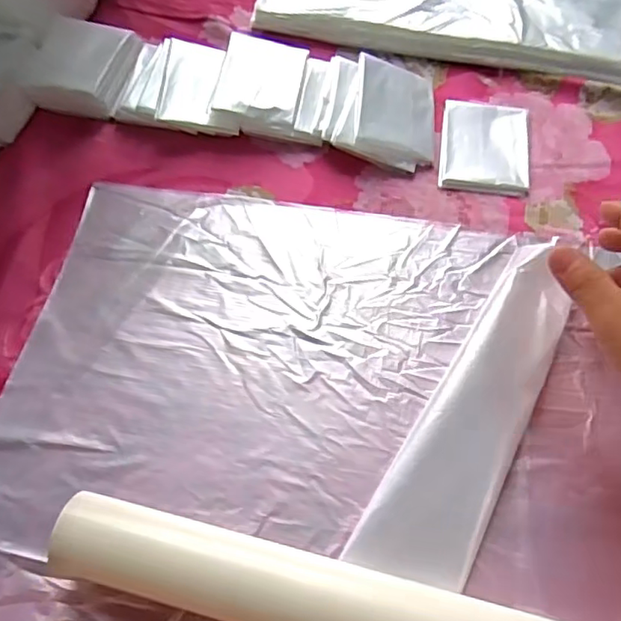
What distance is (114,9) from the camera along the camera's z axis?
21.02 inches

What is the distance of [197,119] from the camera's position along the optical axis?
0.440 metres

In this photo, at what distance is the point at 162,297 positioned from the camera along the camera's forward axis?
14.98 inches

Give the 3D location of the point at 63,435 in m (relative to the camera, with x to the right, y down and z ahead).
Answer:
(-0.147, 0.074, 0.341)

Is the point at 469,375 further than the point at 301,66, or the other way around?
the point at 301,66

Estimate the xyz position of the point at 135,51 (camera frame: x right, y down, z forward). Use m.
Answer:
(-0.146, -0.216, 0.476)

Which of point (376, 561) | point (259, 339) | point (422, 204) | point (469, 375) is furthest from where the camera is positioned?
point (422, 204)

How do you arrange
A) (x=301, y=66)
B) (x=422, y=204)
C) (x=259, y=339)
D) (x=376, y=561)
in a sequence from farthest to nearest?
(x=301, y=66)
(x=422, y=204)
(x=259, y=339)
(x=376, y=561)

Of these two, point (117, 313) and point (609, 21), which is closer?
point (117, 313)

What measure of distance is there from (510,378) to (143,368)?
222mm

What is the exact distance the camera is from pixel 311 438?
13.22 inches

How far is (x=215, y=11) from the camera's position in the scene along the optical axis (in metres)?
0.521

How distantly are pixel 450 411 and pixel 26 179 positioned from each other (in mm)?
354

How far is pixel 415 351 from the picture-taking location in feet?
1.181

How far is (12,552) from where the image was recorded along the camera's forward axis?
31.2 centimetres

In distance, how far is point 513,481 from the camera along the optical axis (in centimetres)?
31.5

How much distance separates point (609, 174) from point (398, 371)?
22.6 cm

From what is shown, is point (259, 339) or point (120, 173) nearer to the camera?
point (259, 339)

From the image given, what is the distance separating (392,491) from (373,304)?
0.395 ft

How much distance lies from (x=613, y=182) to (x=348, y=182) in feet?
0.633

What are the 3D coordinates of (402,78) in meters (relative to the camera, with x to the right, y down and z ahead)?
(0.073, -0.183, 0.453)

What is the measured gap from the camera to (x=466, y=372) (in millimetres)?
331

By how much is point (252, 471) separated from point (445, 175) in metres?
0.252
